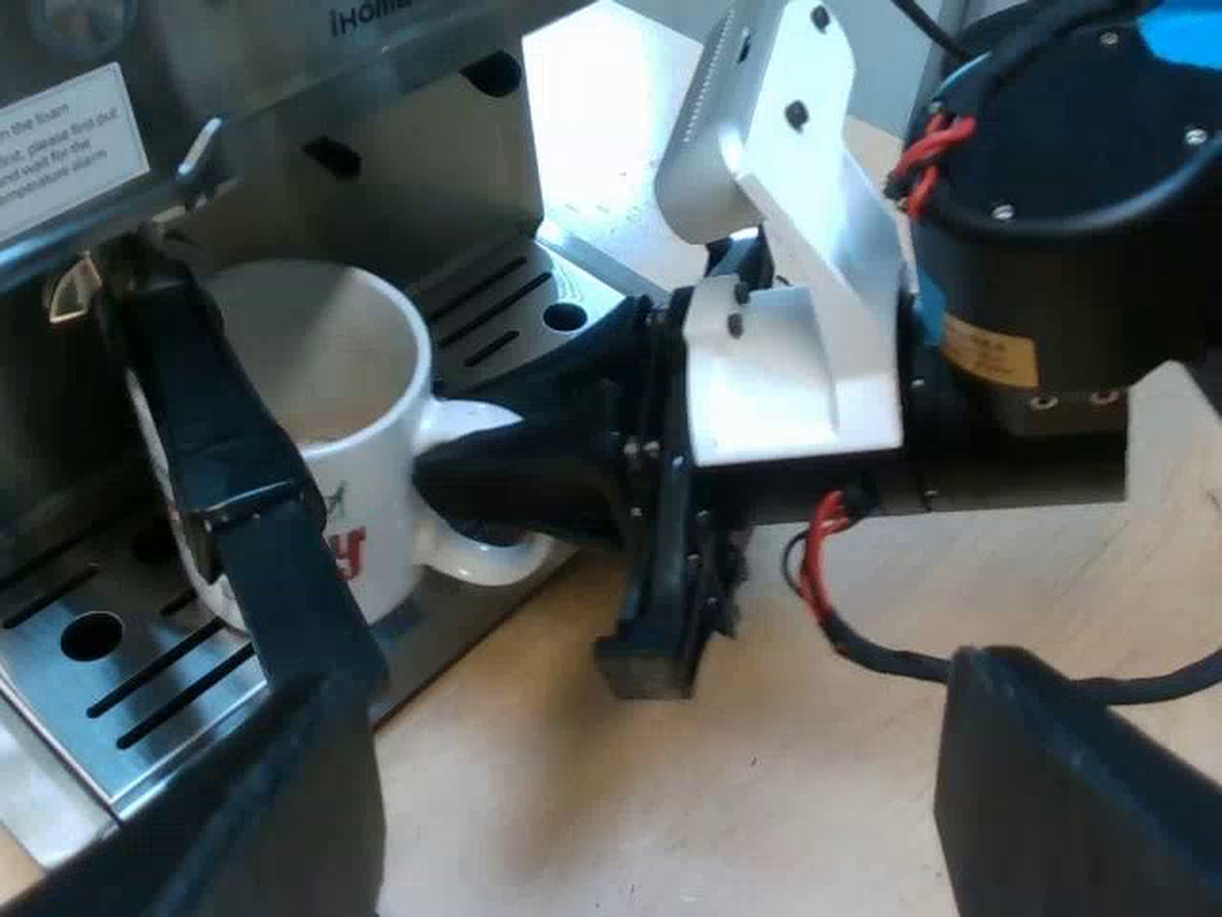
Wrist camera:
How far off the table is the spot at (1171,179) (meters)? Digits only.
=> 0.264
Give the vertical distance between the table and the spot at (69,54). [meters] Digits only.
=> 0.264
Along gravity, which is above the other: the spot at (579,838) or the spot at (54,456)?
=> spot at (54,456)
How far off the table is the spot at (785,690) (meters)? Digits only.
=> 0.000
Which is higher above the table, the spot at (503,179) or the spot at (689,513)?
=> spot at (689,513)
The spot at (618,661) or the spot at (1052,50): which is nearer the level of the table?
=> spot at (618,661)
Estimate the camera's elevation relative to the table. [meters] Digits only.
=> 0.377
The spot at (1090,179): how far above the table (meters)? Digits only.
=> 0.260
